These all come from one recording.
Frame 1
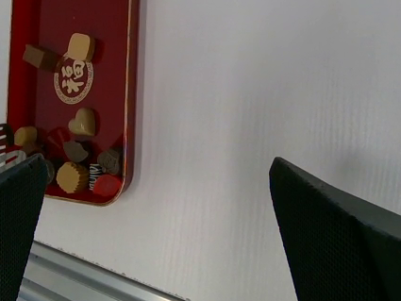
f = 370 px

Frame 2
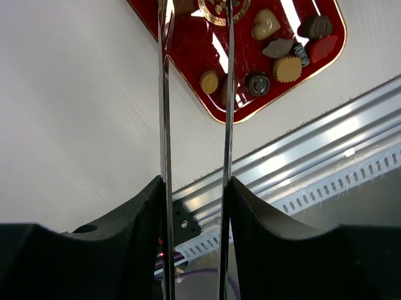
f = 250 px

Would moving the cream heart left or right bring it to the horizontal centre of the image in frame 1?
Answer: Right.
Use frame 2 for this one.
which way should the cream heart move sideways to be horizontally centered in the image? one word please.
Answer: Left.
